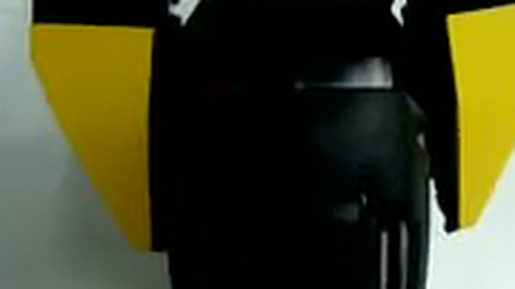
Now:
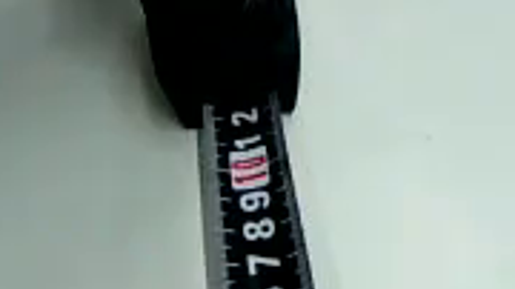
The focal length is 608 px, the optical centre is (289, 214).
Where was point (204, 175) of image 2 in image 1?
out of view
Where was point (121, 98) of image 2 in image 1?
out of view
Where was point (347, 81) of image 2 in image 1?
out of view
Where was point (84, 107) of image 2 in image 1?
out of view
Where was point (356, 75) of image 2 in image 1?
out of view
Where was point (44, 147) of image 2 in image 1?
out of view
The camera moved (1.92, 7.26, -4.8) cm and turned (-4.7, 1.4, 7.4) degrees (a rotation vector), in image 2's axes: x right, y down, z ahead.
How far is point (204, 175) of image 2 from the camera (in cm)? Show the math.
In image 1: out of view, so can't triangulate
Depth by eye ~ 17.2 cm
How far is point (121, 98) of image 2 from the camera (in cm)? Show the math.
In image 1: out of view, so can't triangulate
Depth by eye ~ 20.0 cm
